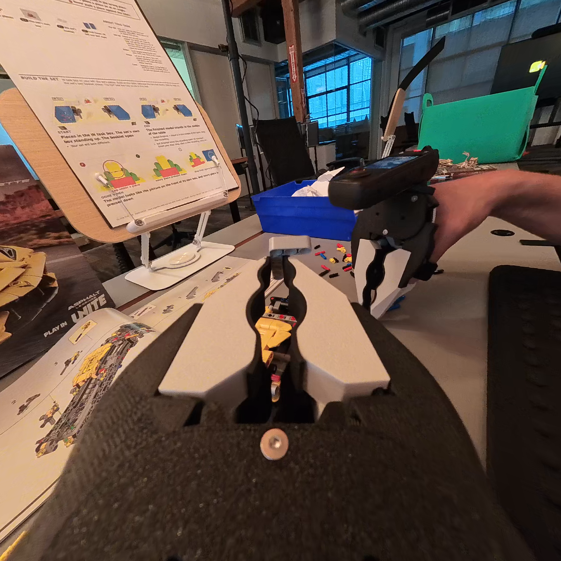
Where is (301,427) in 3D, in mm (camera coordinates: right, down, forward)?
(5, 33, 53)

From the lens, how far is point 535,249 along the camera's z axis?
39.2 cm

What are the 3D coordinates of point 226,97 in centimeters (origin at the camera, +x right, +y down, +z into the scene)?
(-98.9, -335.8, 431.8)

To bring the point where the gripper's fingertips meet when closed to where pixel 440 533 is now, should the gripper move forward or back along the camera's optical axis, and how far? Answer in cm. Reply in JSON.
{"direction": "back", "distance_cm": 11.4}

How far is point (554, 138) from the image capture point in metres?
4.666

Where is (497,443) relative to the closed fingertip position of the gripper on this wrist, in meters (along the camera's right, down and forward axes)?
(0.150, 0.127, 0.010)

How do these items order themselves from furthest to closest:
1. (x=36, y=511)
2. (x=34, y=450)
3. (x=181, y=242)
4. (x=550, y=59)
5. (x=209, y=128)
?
(x=550, y=59), (x=181, y=242), (x=209, y=128), (x=34, y=450), (x=36, y=511)

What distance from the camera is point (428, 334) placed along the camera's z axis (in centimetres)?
27.0

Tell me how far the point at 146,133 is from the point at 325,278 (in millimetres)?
421

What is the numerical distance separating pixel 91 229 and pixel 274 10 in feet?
21.015

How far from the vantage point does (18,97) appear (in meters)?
0.325

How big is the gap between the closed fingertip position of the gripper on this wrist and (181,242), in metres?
2.727

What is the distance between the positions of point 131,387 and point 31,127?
0.474m

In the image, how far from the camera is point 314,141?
11.330ft

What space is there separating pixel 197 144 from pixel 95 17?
245mm

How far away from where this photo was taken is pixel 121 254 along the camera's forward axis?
1.771m

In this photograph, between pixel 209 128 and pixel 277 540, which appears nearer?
pixel 277 540

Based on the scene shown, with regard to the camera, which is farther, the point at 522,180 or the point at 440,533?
the point at 522,180

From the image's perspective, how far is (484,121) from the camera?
996mm

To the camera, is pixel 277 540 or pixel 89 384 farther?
pixel 89 384

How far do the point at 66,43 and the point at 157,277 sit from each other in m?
0.404

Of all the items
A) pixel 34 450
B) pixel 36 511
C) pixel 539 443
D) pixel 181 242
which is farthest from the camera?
pixel 181 242

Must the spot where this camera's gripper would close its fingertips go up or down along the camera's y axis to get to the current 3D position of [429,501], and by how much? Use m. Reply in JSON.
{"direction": "down", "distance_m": 0.054}

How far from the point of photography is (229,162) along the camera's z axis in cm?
55.0

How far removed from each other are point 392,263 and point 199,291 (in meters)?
0.325

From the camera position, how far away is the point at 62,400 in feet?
0.832

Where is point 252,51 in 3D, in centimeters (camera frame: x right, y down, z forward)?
(-54.3, -436.4, 448.7)
